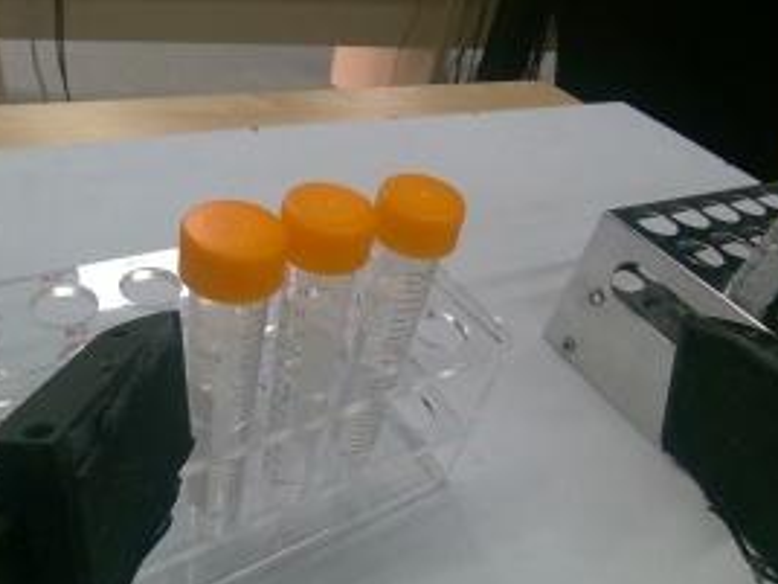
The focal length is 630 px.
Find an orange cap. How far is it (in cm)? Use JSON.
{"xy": [233, 236], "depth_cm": 12.0}
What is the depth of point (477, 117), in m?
0.517
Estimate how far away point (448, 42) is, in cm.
173.6
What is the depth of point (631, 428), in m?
0.280
